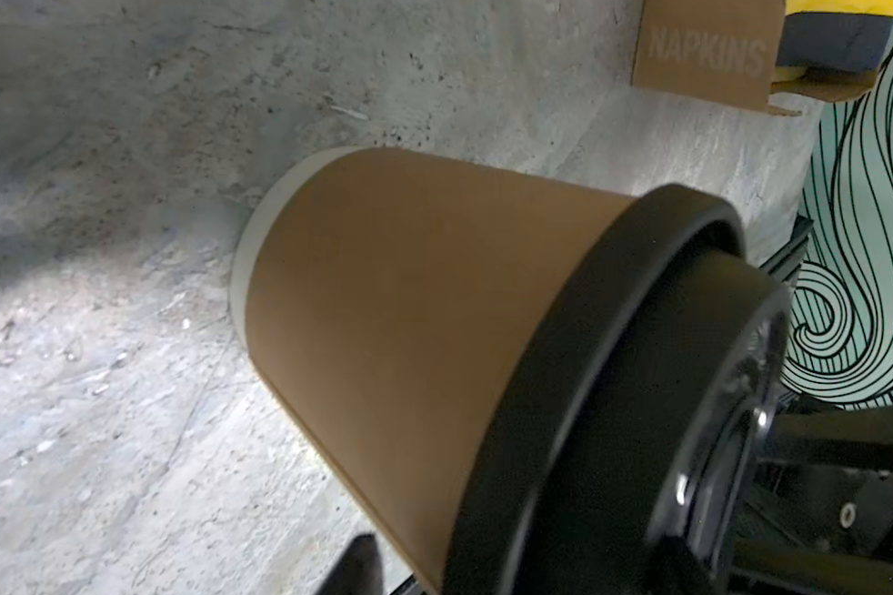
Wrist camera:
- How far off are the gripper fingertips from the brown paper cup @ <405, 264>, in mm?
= 47
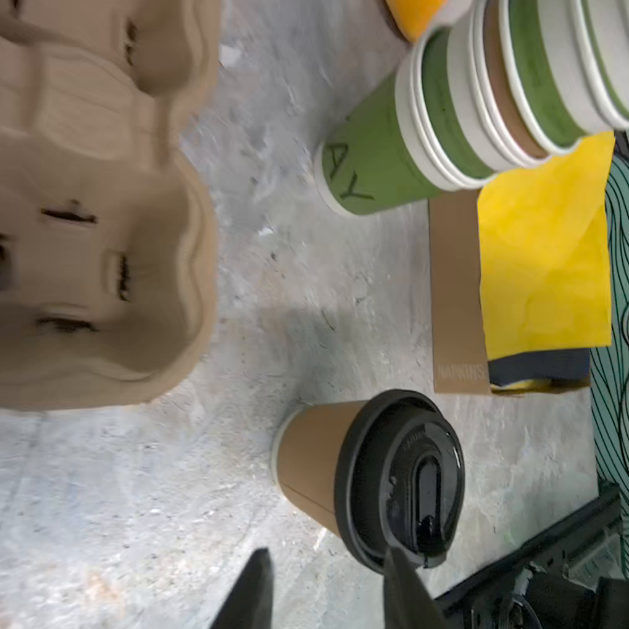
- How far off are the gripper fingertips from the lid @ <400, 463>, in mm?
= 115
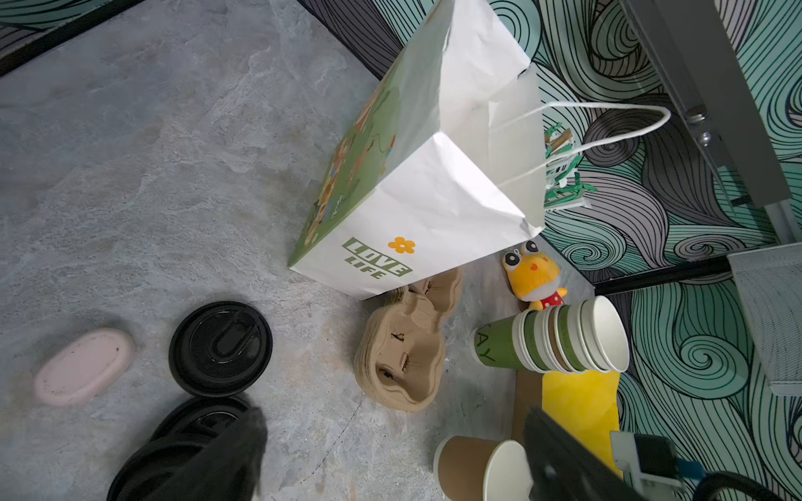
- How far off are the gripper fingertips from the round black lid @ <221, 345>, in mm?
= 242
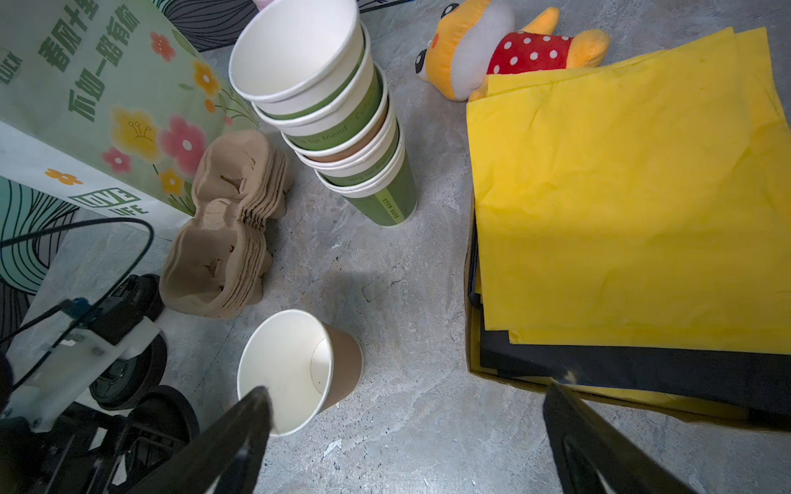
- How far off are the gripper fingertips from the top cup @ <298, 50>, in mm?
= 217
